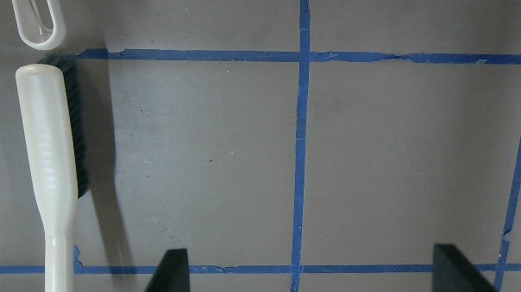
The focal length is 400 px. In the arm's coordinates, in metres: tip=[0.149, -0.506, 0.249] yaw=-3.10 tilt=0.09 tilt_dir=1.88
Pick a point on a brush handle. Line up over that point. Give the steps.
Brush handle: pixel (40, 85)
Going straight down, the gripper lands at: (283, 122)
Error right in the picture ≈ -0.211 m
Error up in the picture ≈ 0.050 m
Picture right, in the arm's axes = (cos(yaw), sin(yaw)) = (cos(-3.10), sin(-3.10)) = (-0.999, -0.042)
Picture up, in the arm's axes = (-sin(yaw), cos(yaw)) = (0.042, -0.999)
Move = error right × picture right + error up × picture up = -0.211 × (-0.999, -0.042) + 0.050 × (0.042, -0.999) = (0.213, -0.041) m
Goal = tip + move = (0.149, -0.506) + (0.213, -0.041) = (0.362, -0.547) m
Distance to move = √(0.213² + (-0.041)²) = 0.217 m
Lined up before the move (within 0.02 m)? 0.217 ≥ 0.02, so no
